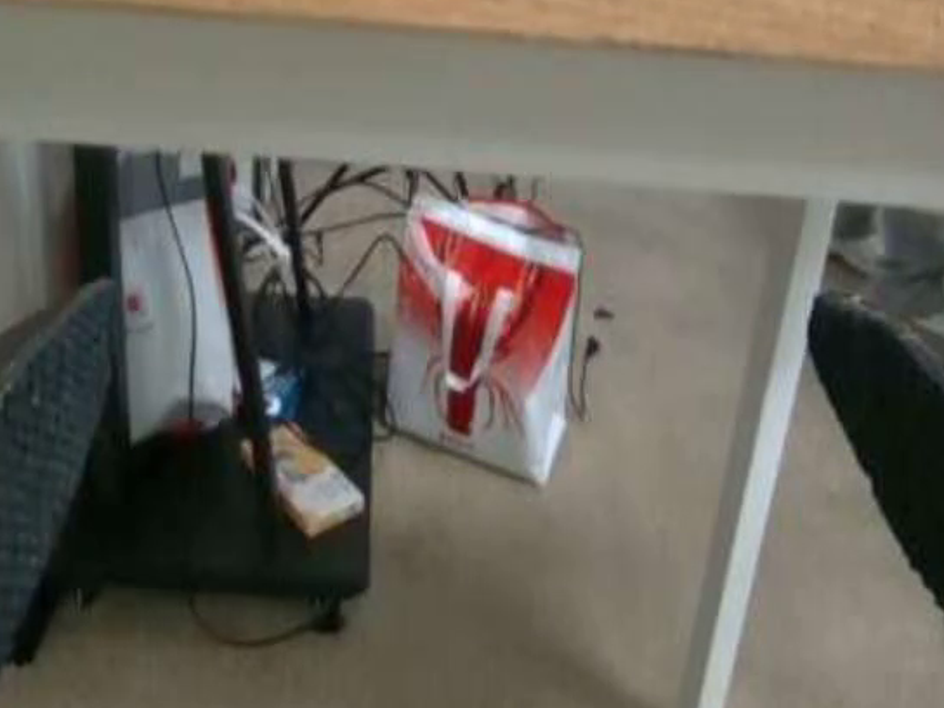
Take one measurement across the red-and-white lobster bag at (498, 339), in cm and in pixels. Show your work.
Real size ~ 28.7 cm
Opposite edges: (397, 329), (571, 347)
Apparent size = sqrt((571 - 397)**2 + (347 - 329)**2) = 175 px
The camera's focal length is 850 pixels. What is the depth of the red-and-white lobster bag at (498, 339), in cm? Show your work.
Depth = focal length * real size / apparent size = 850 * 28.7 / 175 = 139.4 cm
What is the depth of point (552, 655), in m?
1.102
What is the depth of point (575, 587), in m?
1.201
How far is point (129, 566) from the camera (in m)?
1.056
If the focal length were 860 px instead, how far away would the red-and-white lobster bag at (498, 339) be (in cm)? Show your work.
Depth = focal length * real size / apparent size = 860 * 28.7 / 175 = 141.0 cm
